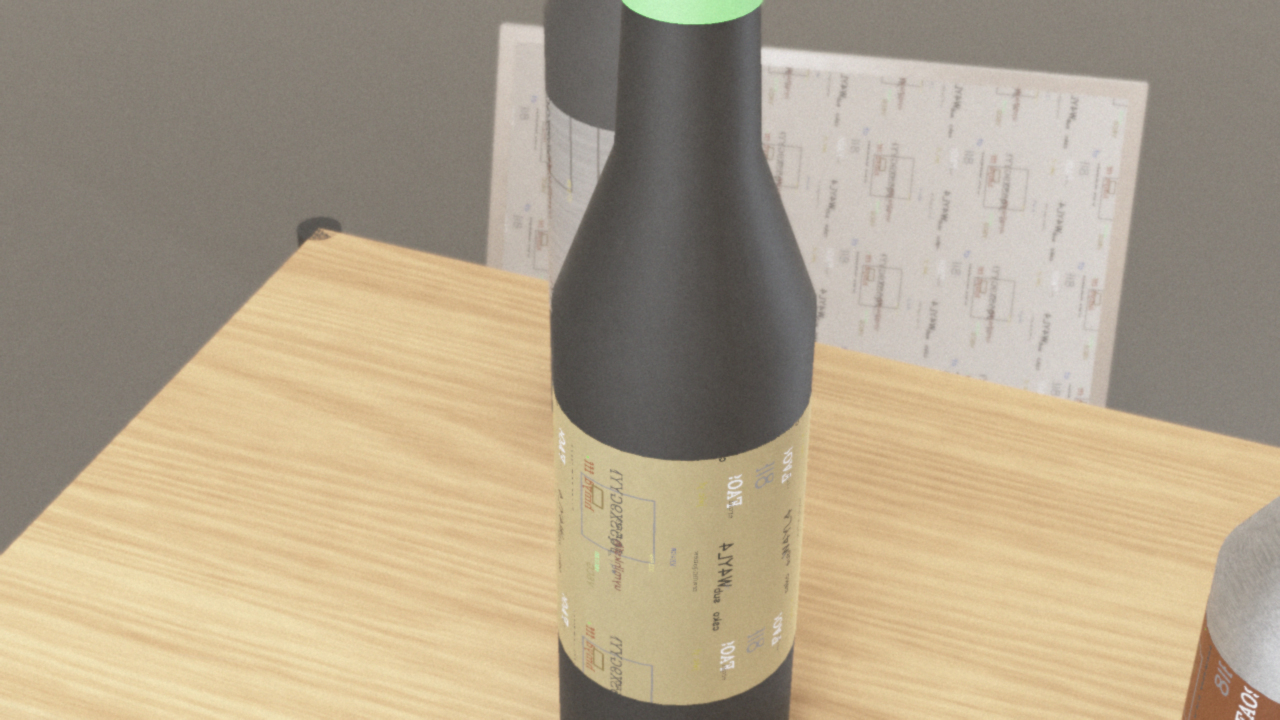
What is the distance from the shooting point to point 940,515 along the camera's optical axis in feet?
2.076

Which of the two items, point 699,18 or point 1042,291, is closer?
point 699,18

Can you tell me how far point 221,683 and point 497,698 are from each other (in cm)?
7.5

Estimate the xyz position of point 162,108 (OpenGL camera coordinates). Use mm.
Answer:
(-334, 176, -1489)

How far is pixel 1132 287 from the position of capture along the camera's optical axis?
51.79 inches

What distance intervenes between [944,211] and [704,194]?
702 millimetres

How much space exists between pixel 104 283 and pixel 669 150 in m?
0.933

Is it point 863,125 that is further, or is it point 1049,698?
point 863,125

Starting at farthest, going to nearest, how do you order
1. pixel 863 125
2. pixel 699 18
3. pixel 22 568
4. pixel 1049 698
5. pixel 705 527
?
1. pixel 863 125
2. pixel 22 568
3. pixel 1049 698
4. pixel 705 527
5. pixel 699 18

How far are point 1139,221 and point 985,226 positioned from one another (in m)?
0.288

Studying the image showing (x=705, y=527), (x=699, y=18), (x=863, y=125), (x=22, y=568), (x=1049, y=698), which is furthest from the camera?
(x=863, y=125)

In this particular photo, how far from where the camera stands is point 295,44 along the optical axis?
156.8 centimetres

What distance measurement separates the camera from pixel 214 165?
142.6 cm

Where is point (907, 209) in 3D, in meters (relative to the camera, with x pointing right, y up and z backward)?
(0.142, 0.080, -1.132)

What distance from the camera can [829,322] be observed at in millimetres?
1153

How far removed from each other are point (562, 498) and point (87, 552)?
7.32 inches

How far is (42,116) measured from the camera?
1478 mm

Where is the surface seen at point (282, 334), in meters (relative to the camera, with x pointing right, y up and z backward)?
(-0.119, 0.008, -0.706)

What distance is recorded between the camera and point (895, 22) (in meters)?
1.605

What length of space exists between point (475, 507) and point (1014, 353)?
1.859ft

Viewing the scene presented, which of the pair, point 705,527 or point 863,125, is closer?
point 705,527

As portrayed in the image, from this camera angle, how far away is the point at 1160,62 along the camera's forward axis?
1556mm

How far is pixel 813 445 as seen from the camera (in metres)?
0.660
